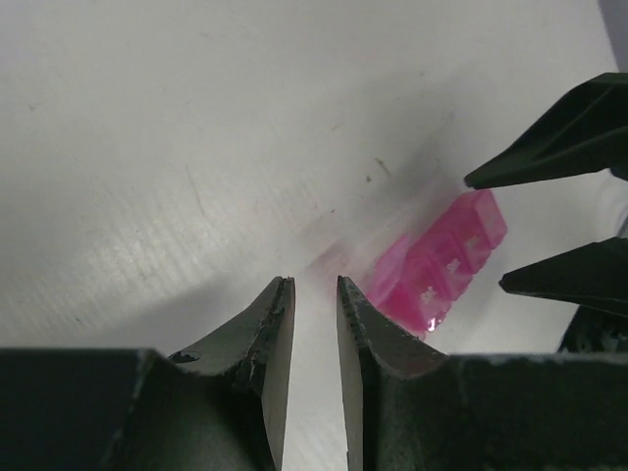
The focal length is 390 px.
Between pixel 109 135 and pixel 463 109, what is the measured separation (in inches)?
9.98

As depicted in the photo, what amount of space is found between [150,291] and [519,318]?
291 mm

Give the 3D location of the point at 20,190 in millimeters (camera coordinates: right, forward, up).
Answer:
(-106, 137, 17)

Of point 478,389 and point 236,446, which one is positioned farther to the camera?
point 236,446

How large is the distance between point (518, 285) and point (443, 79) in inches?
6.25

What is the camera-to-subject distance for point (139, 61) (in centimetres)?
16.4

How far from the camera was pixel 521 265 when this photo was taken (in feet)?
1.073

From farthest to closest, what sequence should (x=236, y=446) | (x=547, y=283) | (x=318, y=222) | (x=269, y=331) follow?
(x=547, y=283)
(x=318, y=222)
(x=269, y=331)
(x=236, y=446)

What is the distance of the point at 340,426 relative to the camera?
207 millimetres

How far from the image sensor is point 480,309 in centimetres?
28.8

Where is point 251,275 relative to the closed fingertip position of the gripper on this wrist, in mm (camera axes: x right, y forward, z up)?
(-30, 36, 1)

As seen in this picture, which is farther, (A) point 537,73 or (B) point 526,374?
(A) point 537,73

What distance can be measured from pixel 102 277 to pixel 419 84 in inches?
9.22

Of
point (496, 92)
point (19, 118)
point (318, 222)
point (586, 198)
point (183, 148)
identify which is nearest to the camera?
point (19, 118)

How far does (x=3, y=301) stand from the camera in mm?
132

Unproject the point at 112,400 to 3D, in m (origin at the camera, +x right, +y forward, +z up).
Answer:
(-0.017, 0.032, -0.013)

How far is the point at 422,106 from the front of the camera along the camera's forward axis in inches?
10.64

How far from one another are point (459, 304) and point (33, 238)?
0.826 feet

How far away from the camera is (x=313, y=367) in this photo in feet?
0.659

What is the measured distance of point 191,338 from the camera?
16.7 centimetres

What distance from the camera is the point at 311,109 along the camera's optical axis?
0.215 meters

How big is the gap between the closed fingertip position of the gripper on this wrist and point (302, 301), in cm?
5.4

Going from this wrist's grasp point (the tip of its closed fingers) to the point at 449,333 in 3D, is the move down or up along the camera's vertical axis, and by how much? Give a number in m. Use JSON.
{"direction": "down", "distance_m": 0.047}

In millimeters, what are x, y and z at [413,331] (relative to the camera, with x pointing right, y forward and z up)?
(56, 218, -52)

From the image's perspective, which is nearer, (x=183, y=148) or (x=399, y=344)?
(x=399, y=344)

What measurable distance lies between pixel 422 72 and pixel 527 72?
161 mm

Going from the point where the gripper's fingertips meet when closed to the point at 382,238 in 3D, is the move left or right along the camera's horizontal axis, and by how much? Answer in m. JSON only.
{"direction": "right", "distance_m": 0.042}
